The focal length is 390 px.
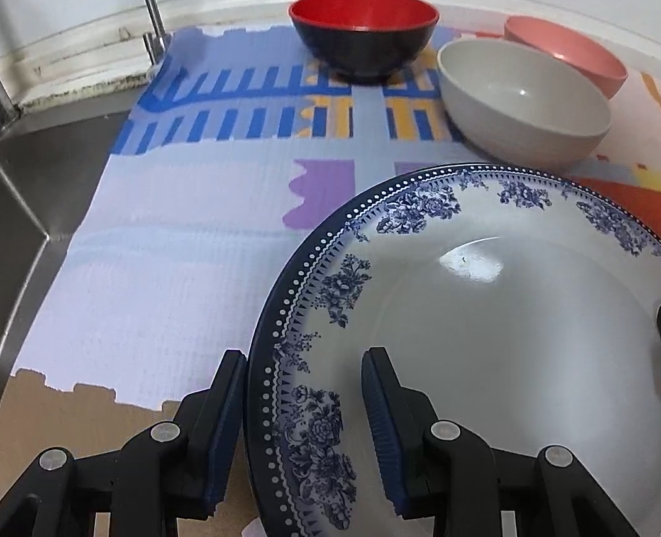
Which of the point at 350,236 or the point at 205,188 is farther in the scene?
the point at 205,188

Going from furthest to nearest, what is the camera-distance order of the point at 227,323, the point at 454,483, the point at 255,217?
the point at 255,217, the point at 227,323, the point at 454,483

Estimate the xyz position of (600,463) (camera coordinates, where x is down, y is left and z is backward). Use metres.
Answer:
(0.074, -0.104, -0.107)

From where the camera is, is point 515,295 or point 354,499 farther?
point 515,295

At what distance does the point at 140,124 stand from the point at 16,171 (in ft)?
0.534

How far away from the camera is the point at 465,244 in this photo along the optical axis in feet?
0.528

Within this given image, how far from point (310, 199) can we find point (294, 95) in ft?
0.395

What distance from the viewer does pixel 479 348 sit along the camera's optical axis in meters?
0.138

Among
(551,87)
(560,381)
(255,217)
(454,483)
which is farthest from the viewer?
(551,87)

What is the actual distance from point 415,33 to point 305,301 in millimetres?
216

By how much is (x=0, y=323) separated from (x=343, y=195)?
0.799ft

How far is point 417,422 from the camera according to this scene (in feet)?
0.275

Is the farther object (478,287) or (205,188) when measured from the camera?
(205,188)

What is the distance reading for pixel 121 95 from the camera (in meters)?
0.347

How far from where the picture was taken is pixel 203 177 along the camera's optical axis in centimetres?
23.6

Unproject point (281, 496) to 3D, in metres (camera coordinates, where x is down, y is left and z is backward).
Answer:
(0.063, 0.012, -0.092)

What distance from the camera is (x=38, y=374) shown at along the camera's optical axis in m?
0.160

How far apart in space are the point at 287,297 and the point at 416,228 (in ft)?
0.207

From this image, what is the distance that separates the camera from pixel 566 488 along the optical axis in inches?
2.29

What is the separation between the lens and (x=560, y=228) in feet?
0.536

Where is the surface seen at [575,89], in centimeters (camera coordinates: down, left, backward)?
(-13.3, -18.9, -22.7)

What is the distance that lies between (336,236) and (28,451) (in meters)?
0.185

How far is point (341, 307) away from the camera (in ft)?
0.442
